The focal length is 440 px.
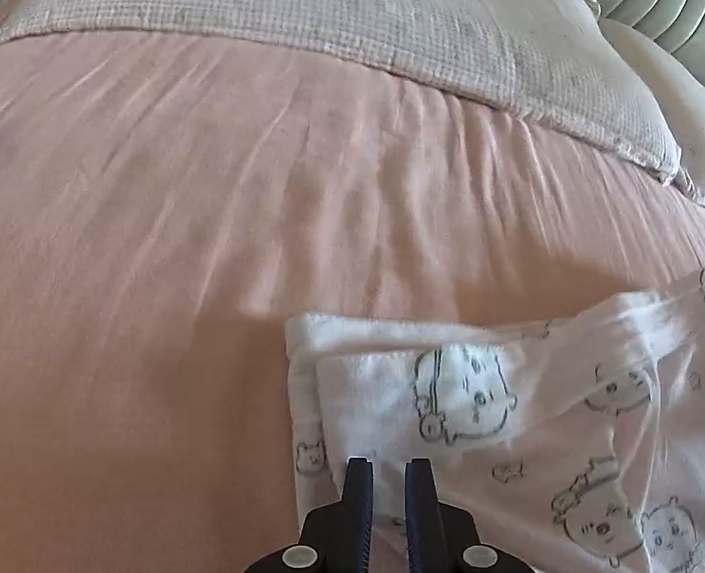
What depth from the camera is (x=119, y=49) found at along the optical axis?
0.233 m

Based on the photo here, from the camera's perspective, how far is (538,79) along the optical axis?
0.296 meters

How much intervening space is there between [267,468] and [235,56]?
246mm

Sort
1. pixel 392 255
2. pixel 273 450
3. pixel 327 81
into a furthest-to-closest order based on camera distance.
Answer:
pixel 327 81, pixel 392 255, pixel 273 450

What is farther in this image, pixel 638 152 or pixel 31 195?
pixel 638 152

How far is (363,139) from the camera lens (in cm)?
22.6

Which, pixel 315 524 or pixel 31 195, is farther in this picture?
pixel 31 195

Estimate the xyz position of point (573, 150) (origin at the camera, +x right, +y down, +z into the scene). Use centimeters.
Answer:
(16.7, -11.1, 29.6)

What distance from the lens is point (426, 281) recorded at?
0.181 m

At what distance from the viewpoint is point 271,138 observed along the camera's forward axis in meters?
0.209

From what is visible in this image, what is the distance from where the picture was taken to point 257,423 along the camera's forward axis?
0.429 ft

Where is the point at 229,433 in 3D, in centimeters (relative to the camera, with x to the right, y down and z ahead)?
(-3.9, 4.5, 12.7)

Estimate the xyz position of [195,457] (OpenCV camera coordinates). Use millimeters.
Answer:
(-49, 50, 120)

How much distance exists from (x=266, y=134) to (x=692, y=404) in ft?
0.842

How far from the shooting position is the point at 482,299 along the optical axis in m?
0.185

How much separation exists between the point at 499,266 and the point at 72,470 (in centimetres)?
19.6

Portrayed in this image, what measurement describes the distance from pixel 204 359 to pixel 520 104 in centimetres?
28.5

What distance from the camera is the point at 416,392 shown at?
0.442 ft

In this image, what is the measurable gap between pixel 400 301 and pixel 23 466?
0.502ft

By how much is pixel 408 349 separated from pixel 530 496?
2.59 inches

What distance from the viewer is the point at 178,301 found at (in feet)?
0.485

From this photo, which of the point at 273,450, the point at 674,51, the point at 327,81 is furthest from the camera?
the point at 674,51

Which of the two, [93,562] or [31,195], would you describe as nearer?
[93,562]
